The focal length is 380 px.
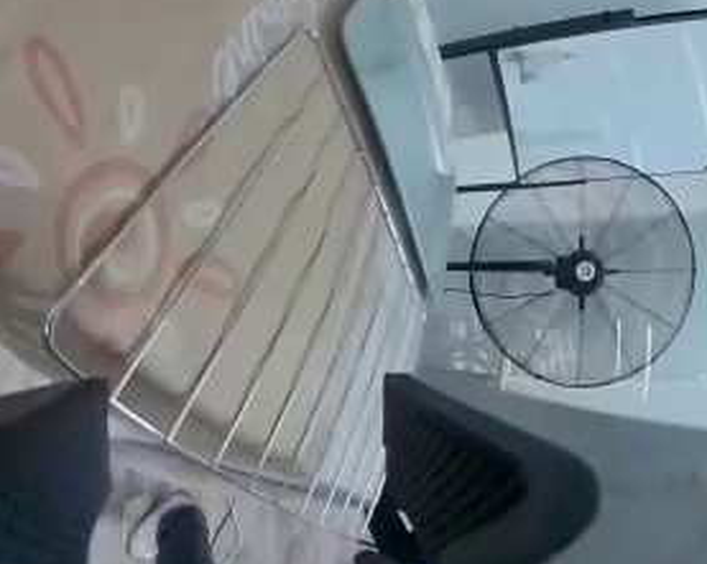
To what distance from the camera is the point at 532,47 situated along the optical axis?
751mm

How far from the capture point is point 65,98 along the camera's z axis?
0.07 meters

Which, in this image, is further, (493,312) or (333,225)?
(493,312)

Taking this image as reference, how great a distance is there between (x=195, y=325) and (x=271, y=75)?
12.0cm

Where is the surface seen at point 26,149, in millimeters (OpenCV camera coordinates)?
(-80, -30, 69)

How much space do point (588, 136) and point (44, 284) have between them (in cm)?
147.8

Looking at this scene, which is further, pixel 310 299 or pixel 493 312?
pixel 493 312

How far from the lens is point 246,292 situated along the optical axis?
0.16 m

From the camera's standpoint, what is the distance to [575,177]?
1258mm

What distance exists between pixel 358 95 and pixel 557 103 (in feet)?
3.26

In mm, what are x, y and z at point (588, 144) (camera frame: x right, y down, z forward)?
(833, -428, 1247)

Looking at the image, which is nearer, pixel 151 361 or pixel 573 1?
pixel 151 361

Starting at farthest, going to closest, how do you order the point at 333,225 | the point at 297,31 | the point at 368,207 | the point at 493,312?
the point at 493,312, the point at 368,207, the point at 333,225, the point at 297,31

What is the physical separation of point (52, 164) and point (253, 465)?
0.515 ft

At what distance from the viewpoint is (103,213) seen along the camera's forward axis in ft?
0.30

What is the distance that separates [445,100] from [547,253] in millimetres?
971

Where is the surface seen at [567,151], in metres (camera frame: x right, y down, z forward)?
(0.799, -0.431, 1.334)

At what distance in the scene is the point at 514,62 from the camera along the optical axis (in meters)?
0.81

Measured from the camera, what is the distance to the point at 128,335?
0.11 meters

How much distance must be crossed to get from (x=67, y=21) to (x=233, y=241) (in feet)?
0.33

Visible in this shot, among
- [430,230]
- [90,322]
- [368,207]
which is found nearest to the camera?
[90,322]

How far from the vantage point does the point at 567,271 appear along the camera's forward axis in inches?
52.46

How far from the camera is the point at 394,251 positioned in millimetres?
324
